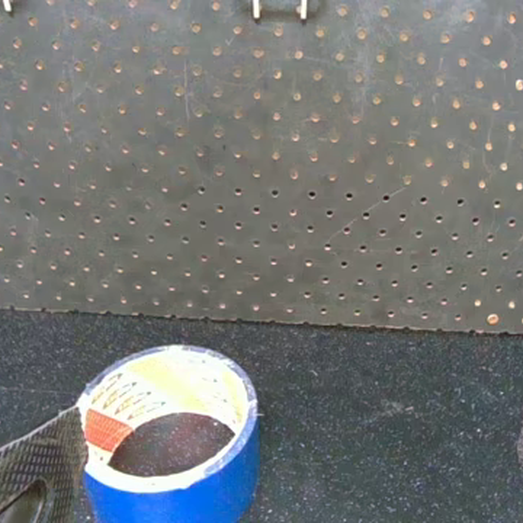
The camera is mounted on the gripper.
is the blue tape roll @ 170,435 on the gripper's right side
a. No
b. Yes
a
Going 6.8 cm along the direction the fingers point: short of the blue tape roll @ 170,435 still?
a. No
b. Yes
b
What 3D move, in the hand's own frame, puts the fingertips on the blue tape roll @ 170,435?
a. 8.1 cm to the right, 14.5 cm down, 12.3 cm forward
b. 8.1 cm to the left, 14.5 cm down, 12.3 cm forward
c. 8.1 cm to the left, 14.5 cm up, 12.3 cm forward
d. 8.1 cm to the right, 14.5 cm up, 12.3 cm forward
b
